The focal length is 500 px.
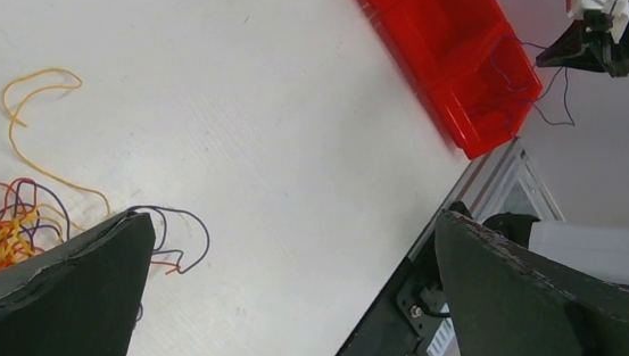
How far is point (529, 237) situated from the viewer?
1.765ft

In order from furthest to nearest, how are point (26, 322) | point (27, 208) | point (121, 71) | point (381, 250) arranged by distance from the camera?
point (381, 250), point (121, 71), point (27, 208), point (26, 322)

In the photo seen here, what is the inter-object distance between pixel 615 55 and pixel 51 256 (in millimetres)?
560

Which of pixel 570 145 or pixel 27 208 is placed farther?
pixel 570 145

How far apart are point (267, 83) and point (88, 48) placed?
190 mm

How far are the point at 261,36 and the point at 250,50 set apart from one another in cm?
2.3

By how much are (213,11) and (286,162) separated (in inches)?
7.03

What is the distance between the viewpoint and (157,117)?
1.514 feet

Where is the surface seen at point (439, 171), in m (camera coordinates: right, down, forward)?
(0.175, -0.010, 0.701)

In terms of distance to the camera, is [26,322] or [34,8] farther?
[34,8]

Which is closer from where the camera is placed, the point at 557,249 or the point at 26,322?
the point at 26,322

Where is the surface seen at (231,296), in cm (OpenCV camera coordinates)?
(-8.1, 11.4, 47.9)

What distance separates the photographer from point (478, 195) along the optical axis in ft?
2.470

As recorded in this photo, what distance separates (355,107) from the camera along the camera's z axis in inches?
24.52

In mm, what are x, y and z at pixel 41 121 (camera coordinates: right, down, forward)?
(-227, -47, 399)

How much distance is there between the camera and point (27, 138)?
390 millimetres

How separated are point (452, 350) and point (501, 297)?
1.997 ft

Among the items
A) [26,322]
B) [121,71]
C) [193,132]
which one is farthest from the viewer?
[193,132]

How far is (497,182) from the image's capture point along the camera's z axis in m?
0.789

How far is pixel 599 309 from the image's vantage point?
0.075 meters

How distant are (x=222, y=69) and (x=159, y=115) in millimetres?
89

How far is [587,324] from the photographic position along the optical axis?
74 millimetres

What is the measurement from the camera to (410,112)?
683 mm
